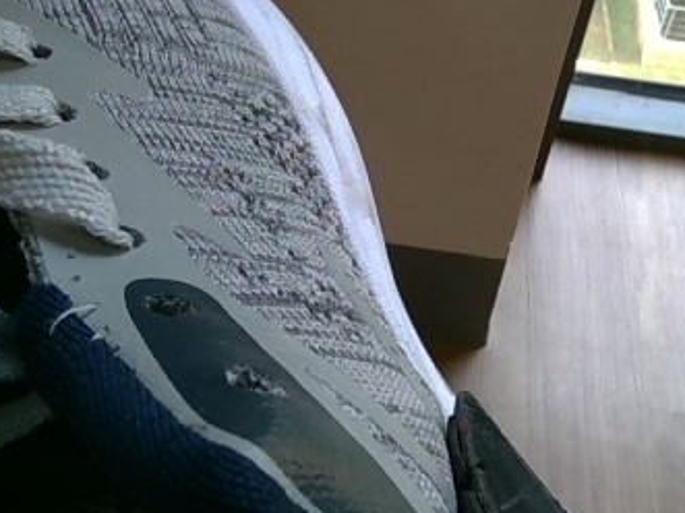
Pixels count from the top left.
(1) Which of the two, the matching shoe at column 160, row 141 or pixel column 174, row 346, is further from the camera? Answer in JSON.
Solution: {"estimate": "matching shoe at column 160, row 141"}
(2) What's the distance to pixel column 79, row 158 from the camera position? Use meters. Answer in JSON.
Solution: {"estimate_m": 0.084}
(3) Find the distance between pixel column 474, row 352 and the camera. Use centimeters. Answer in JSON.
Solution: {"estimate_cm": 78.4}
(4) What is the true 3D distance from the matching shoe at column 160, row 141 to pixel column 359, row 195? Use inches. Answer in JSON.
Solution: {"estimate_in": 1.3}
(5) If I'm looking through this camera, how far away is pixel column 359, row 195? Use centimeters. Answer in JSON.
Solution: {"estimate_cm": 12.1}
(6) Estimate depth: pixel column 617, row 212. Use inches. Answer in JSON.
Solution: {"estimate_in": 36.7}
